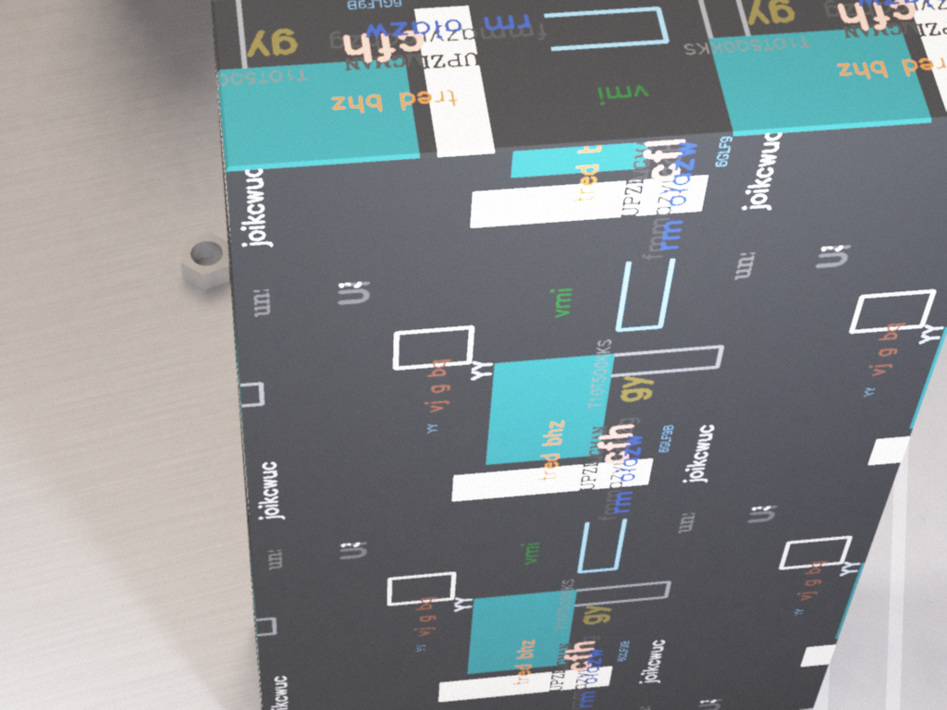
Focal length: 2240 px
Measure how far the surface at x=9, y=61 and the surface at x=570, y=624 are from each other. Answer in cm. Answer in a sentence. In the real scene, the surface at x=9, y=61 and the surface at x=570, y=624 are separated by 40.1 cm, point to point.
Need depth of the nut near x=202, y=250 from the camera. Answer in cm. Answer in a sentence. The image puts the nut near x=202, y=250 at a depth of 91.2 cm.
Along the viewing direction, how far away is the surface at x=9, y=61? Answer in cm. Answer in a sentence. The distance from the camera to the surface at x=9, y=61 is 97.6 cm.
Which is closer to where the photo was taken from, the surface at x=868, y=222 or the surface at x=226, y=667? Answer in a sentence. Of the two, the surface at x=868, y=222 and the surface at x=226, y=667, the one nearest the camera is the surface at x=868, y=222.
Is the surface at x=105, y=214 less than 200 cm out from the lens? Reply YES or NO. YES.
How far from the camera would you say the surface at x=313, y=212 is? Answer in cm. Answer in a sentence. Looking through the camera, the surface at x=313, y=212 is about 54.7 cm away.
Compute the depth of the surface at x=570, y=624 in camera coordinates. Answer in cm. Answer in a sentence. Relative to the camera, the surface at x=570, y=624 sits at a depth of 73.1 cm.
How far is the surface at x=226, y=667 to the nut near x=202, y=250? Answer in cm. Answer in a sentence. The surface at x=226, y=667 and the nut near x=202, y=250 are 18.9 cm apart.
